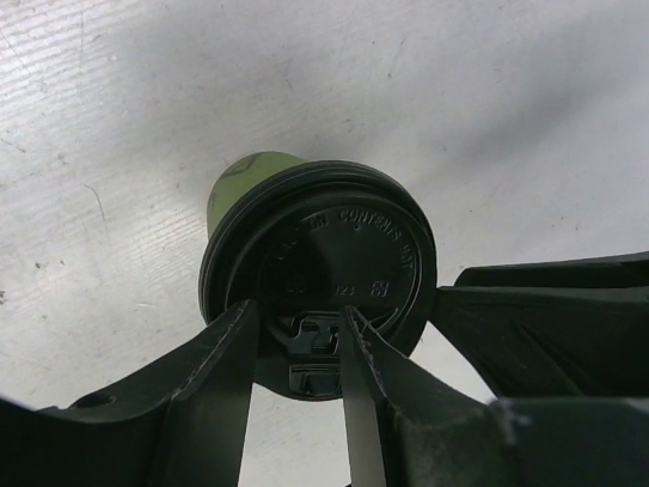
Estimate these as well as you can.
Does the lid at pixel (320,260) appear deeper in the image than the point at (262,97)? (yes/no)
No.
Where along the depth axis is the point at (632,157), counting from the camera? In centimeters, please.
35.1 centimeters.
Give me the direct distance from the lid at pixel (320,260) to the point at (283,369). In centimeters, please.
4.1 centimeters.
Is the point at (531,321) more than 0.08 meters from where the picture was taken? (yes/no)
Yes.
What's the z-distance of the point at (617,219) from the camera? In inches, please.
14.6 inches.
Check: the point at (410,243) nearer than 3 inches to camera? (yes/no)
No.
